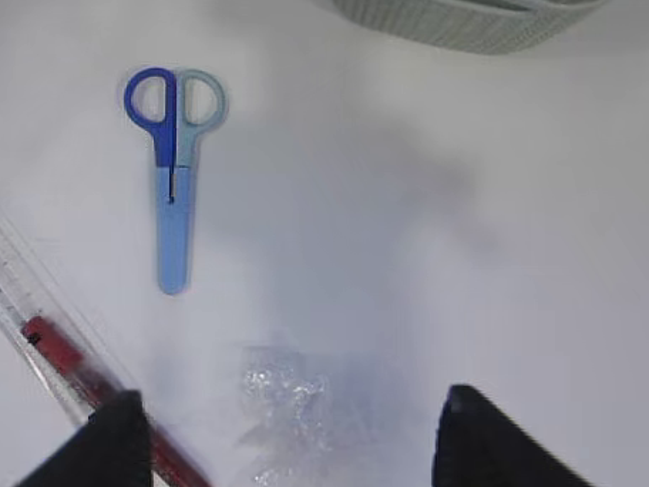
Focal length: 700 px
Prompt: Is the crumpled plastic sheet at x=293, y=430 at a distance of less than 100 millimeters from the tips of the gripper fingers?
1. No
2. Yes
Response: 1

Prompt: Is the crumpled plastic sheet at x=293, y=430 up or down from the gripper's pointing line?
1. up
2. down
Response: 2

